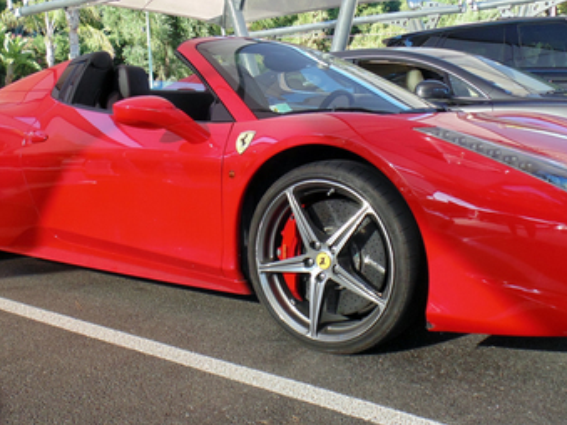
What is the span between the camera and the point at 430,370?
2294 millimetres

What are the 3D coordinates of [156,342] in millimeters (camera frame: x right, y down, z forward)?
(-492, 500, 2615)

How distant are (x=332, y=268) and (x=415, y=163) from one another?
0.50m

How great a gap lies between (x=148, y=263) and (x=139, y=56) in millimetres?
31662

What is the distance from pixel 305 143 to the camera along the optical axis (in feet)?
7.94

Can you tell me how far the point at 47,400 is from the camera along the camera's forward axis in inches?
84.5

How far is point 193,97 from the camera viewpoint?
291cm

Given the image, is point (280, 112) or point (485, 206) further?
point (280, 112)

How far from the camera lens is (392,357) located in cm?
241

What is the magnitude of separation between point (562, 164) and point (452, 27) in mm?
5230

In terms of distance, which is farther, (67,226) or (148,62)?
(148,62)

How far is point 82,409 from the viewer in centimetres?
208

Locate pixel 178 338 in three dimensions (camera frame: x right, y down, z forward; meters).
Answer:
(-0.41, 0.49, 2.65)

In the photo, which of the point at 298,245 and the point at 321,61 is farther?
the point at 321,61

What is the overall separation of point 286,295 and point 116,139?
106 centimetres

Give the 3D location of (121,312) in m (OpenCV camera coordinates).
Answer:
(-0.72, 0.44, 2.99)

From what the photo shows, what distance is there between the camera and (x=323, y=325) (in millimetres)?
2481

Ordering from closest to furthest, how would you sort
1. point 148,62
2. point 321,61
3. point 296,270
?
point 296,270 → point 321,61 → point 148,62

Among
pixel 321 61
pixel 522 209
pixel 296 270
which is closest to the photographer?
pixel 522 209

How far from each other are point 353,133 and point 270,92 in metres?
0.60

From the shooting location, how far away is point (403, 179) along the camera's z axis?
86.0 inches

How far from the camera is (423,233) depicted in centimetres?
215

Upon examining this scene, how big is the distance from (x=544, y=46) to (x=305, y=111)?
484cm
